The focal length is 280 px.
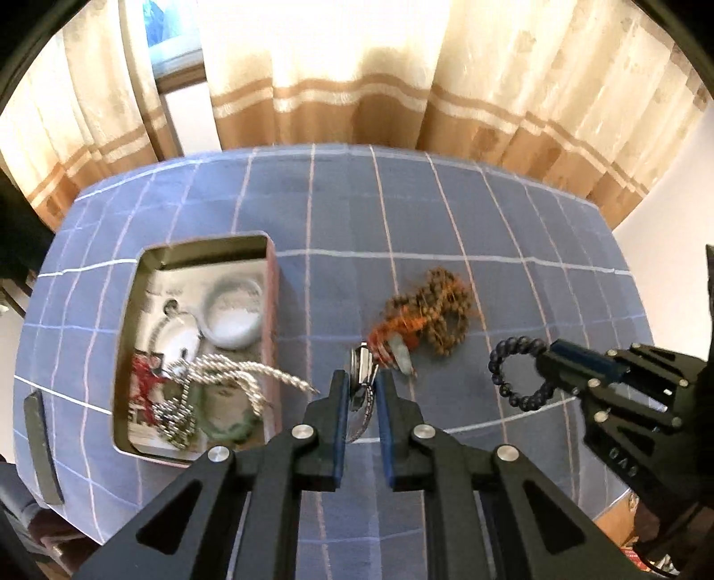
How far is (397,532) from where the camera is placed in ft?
0.568

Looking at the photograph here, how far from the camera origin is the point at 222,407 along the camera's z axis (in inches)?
8.09

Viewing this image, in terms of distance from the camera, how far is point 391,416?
0.087 m

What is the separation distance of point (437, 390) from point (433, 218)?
20.6cm

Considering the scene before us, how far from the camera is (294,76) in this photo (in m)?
0.435

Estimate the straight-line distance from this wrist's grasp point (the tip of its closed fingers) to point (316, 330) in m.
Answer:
0.123

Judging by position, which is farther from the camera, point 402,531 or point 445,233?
point 445,233

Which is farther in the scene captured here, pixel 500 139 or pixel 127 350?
pixel 500 139

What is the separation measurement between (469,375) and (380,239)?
171 millimetres

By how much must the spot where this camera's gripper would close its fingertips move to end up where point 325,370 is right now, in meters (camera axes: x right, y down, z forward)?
(-0.030, 0.020, 0.101)

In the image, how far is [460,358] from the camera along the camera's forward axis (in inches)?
9.80

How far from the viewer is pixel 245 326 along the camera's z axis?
23.9 centimetres

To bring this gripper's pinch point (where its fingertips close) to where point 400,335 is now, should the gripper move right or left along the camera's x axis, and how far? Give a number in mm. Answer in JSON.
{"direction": "right", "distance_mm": 37}

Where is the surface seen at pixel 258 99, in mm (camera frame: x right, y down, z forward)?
(-268, -550, 535)

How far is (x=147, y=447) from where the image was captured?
0.170 m

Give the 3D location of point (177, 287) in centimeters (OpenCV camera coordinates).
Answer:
(-19.4, -2.0, 24.6)

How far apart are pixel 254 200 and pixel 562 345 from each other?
348 millimetres

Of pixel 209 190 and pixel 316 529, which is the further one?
pixel 209 190

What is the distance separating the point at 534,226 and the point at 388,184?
23.2cm

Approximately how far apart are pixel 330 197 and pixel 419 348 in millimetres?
206

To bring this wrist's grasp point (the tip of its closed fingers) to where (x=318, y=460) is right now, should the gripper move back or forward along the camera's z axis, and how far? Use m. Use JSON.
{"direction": "back", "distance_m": 0.060}

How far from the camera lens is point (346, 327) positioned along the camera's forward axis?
25.1cm

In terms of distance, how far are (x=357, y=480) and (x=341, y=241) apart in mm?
235

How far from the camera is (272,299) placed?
23.1 cm

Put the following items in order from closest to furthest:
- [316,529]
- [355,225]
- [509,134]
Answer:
[316,529], [355,225], [509,134]

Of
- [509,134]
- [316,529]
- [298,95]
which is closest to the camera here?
[316,529]

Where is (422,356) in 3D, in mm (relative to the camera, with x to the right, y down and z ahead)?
(58, 45, 246)
